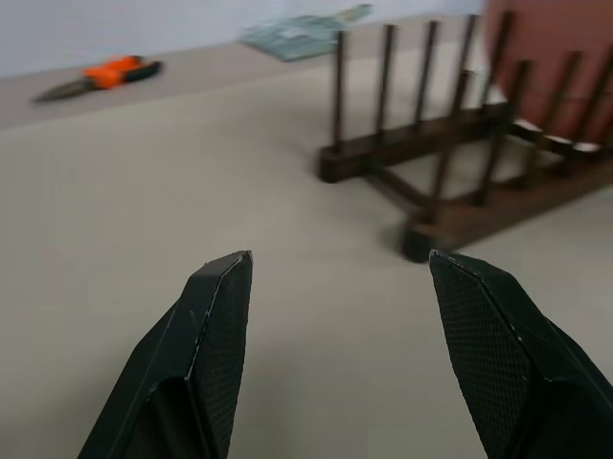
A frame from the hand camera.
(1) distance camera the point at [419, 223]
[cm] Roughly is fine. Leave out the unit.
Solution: 20
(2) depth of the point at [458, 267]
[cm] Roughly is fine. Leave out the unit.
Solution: 9
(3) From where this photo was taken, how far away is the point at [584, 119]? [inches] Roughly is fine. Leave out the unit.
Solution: 9
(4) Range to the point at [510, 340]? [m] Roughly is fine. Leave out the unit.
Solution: 0.06
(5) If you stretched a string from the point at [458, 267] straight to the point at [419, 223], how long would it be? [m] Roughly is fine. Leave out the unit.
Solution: 0.12
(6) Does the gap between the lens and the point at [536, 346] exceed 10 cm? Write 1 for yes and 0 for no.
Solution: 0
